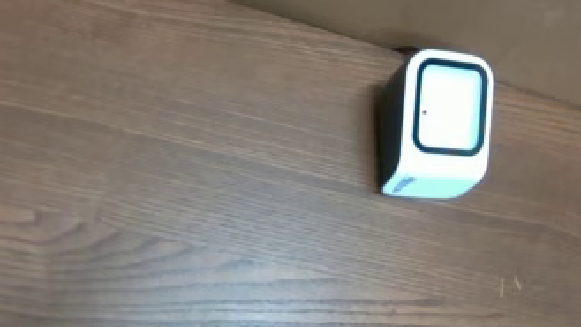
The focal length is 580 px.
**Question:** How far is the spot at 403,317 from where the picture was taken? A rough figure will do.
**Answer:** 528 mm.

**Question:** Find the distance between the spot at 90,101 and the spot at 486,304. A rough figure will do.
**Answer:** 420 mm.

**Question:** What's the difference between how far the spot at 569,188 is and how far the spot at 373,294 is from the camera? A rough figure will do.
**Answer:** 105 mm.

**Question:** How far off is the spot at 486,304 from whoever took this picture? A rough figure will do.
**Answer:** 556 mm.

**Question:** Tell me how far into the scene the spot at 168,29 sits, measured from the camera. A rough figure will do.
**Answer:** 563 mm.

